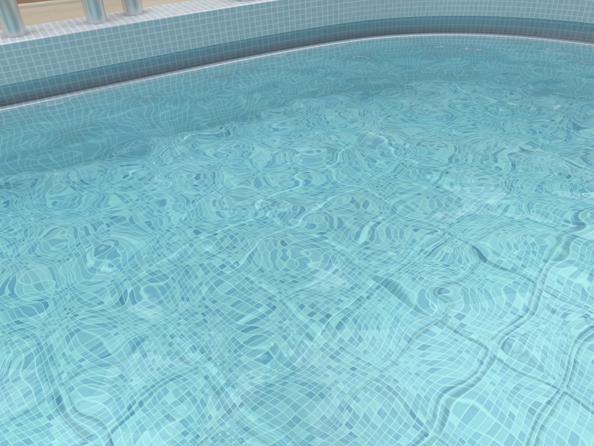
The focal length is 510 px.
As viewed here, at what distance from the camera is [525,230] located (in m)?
1.66

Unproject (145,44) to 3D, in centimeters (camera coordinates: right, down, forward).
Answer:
(-88, -104, 299)

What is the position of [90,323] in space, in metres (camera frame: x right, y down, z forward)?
(-0.57, 0.27, 1.41)

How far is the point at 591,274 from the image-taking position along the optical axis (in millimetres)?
1469

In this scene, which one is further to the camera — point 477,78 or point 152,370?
point 477,78

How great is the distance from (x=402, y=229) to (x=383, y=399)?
672mm

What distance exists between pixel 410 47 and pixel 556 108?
1.23m

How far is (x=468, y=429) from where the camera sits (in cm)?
109

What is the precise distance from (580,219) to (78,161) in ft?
6.48

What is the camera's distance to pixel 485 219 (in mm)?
1722

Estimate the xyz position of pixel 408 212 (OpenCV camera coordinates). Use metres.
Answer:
(0.39, -0.04, 1.78)

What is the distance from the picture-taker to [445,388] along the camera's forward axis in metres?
1.17

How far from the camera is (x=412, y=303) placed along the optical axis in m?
1.41

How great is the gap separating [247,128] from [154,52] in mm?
1023

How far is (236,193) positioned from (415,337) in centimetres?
92

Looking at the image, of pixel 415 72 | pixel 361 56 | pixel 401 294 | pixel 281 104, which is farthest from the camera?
pixel 361 56

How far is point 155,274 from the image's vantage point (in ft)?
5.14

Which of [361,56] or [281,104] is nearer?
[281,104]

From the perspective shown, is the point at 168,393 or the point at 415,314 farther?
the point at 415,314

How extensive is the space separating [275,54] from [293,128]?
3.96ft

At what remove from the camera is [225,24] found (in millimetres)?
3159

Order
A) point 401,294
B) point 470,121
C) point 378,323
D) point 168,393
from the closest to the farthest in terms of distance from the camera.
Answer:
point 168,393, point 378,323, point 401,294, point 470,121

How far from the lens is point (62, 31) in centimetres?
281
